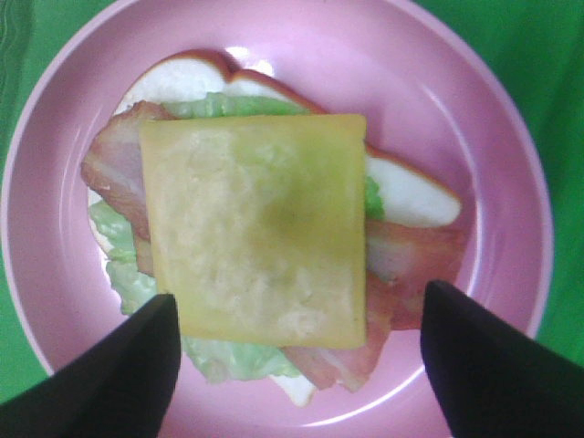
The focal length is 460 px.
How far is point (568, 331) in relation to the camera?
19.6 cm

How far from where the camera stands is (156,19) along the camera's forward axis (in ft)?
0.57

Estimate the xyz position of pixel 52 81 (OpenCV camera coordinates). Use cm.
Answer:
(-9.1, -4.6, 17.6)

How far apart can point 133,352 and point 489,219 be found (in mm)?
140

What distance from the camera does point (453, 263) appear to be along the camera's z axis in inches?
6.88

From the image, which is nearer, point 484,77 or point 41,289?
point 484,77

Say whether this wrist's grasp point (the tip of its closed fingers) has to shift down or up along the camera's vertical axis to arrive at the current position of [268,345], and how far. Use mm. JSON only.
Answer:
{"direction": "down", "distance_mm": 26}

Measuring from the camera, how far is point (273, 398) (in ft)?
0.70

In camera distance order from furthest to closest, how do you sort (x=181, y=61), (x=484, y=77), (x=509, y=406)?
(x=181, y=61), (x=484, y=77), (x=509, y=406)

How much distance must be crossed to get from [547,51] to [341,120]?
0.289 feet

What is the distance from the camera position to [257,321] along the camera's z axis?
0.590 feet

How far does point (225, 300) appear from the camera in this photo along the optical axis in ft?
0.59

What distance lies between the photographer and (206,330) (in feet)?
0.60

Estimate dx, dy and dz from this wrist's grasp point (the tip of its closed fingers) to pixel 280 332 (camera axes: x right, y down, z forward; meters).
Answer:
(-0.005, 0.020, 0.058)

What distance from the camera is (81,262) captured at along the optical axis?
207mm

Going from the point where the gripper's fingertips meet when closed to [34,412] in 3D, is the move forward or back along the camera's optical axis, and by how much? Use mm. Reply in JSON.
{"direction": "back", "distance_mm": 53}

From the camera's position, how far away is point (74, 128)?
191 mm

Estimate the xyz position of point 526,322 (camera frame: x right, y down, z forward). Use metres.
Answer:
(0.085, 0.044, 0.167)

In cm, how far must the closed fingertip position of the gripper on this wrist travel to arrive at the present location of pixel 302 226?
4.9

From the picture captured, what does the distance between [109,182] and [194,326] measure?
0.215 feet

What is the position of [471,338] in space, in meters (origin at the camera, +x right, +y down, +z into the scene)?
(0.035, 0.027, 0.091)

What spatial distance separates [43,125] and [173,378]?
123 mm

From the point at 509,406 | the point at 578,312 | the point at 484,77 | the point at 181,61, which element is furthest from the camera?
the point at 578,312

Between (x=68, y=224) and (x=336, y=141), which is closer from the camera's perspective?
(x=336, y=141)

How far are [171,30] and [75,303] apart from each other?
126 millimetres

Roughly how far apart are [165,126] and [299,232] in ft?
0.20
